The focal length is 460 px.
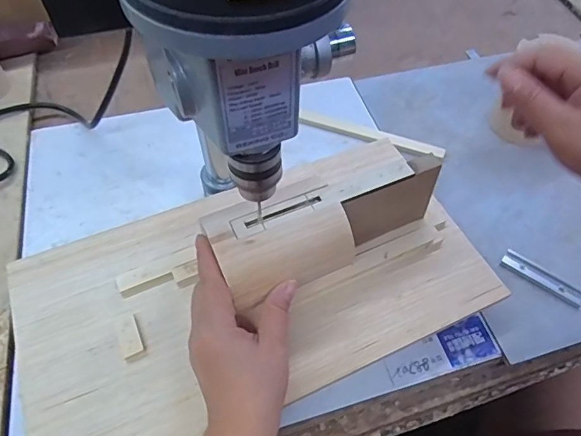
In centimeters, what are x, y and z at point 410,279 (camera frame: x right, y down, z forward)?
(10.7, 5.4, 39.9)

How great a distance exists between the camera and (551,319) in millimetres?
404

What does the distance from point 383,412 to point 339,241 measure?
159 mm

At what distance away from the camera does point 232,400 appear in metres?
0.290

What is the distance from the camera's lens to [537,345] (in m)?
0.390

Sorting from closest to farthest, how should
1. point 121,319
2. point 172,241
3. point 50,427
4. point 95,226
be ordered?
point 50,427 → point 121,319 → point 172,241 → point 95,226

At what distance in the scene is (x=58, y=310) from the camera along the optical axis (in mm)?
384

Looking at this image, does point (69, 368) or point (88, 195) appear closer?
point (69, 368)

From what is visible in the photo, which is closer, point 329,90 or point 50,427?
point 50,427

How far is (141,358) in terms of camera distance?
1.190ft

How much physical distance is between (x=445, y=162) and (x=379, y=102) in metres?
0.121

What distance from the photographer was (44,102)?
1.913 feet

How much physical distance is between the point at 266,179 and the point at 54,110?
41.1 cm

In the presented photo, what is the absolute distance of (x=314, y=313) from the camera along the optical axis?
0.383 meters

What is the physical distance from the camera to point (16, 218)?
1.555 ft

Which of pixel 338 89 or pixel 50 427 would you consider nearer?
pixel 50 427

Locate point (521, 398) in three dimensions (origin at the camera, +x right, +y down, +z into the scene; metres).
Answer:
(0.256, 0.199, 0.491)

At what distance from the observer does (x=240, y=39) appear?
16.5cm

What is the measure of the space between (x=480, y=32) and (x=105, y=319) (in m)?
0.651

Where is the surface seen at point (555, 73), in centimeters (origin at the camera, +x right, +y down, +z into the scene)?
(16.3, -8.9, 27.3)

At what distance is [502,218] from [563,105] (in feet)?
0.763

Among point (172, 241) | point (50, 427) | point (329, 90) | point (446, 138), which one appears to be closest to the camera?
point (50, 427)

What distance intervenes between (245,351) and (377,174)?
169 mm
